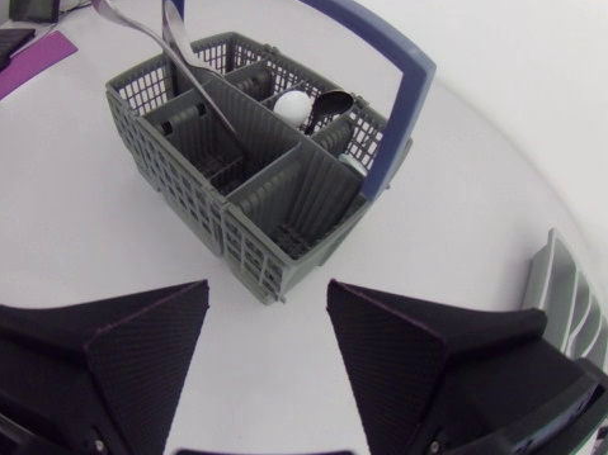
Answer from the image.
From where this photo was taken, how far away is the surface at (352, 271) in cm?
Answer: 28.0 centimetres
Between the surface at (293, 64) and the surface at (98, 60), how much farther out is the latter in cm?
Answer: 13.3 centimetres
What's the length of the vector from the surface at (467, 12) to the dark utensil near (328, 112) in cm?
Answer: 49.1 centimetres
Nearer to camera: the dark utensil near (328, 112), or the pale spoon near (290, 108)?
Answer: The pale spoon
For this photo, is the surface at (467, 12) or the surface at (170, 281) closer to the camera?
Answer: The surface at (170, 281)
